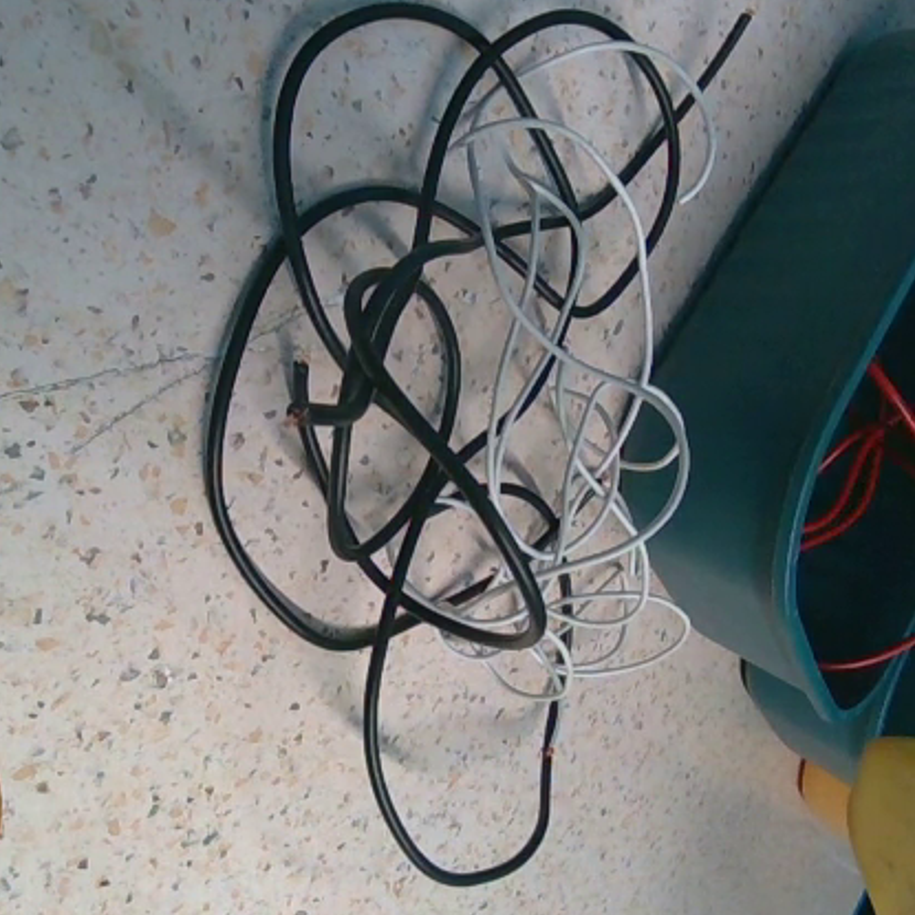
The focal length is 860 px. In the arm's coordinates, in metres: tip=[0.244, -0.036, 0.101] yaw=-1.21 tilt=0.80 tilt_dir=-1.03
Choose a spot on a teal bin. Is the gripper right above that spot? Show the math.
Teal bin: pixel (905, 234)
Where the gripper would land: (62, 535)
Offset right in the picture ≈ 0.216 m
Offset up in the picture ≈ 0.043 m
Picture right, in the arm's axes = (cos(yaw), sin(yaw)) = (cos(-1.21), sin(-1.21)) = (0.353, -0.936)
Picture up, in the arm's axes = (-sin(yaw), cos(yaw)) = (0.936, 0.353)
Move = offset right × picture right + offset up × picture up = 0.216 × (0.353, -0.936) + 0.043 × (0.936, 0.353) = (0.116, -0.187) m
Target = tip + move = (0.244, -0.036) + (0.116, -0.187) = (0.360, -0.223) m
Distance to move = √(0.116² + (-0.187)²) = 0.220 m
Lined up (within 0.02 m)? 0.220 ≥ 0.02, so no
